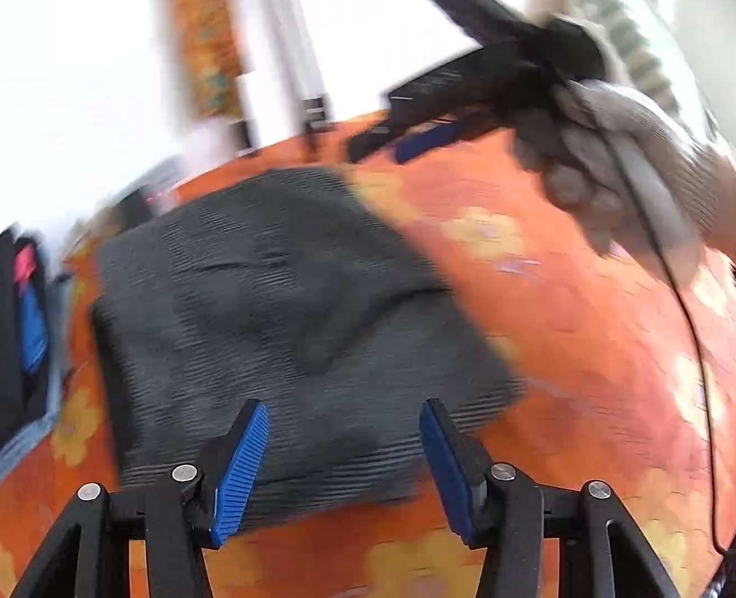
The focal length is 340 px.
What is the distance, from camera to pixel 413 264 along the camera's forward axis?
0.694ft

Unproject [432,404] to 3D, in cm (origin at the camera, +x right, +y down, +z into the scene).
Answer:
(2.1, 3.4, 10.6)

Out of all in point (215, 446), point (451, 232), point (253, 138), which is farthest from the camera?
point (253, 138)

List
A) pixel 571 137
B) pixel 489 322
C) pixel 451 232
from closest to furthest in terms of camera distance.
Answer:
pixel 571 137 < pixel 489 322 < pixel 451 232

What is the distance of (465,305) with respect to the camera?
0.23m

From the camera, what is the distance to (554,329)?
0.690 feet

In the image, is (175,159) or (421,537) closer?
(421,537)

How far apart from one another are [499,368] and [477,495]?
3.93 inches

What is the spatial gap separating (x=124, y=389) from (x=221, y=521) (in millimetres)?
144

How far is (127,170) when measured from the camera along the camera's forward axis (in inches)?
12.57

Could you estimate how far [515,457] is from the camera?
165 millimetres

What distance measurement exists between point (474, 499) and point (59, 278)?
1.469ft

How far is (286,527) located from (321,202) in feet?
0.69

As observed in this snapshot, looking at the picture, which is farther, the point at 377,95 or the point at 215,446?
the point at 377,95

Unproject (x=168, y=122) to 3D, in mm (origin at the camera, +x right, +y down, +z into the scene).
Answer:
(-233, -216, 317)

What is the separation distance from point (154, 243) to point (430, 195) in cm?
24.2

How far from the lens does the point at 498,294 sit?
23.3cm

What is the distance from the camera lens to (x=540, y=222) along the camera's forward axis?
0.921 feet

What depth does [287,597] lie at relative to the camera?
12.0 cm

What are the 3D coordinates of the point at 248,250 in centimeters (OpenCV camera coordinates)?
(-7.4, -3.1, 20.3)

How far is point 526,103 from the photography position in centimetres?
14.9

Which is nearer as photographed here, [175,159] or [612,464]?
[612,464]
